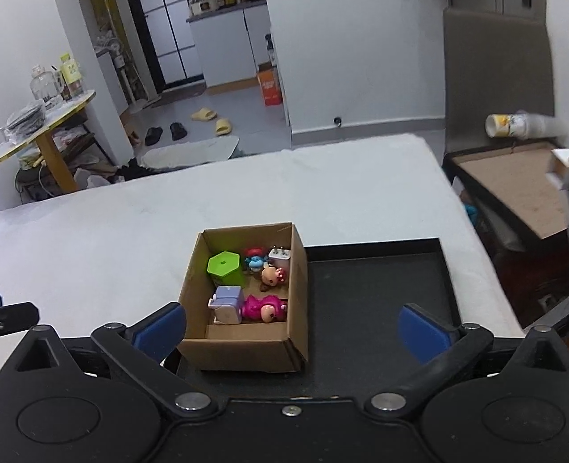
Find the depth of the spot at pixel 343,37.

1.436 m

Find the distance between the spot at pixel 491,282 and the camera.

0.445 m

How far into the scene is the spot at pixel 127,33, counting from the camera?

2.737 m

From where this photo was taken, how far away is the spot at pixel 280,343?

0.354 m

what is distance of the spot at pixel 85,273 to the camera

0.651 m

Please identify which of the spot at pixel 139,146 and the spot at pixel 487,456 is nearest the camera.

the spot at pixel 487,456

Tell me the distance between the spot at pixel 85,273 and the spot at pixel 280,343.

0.534 m

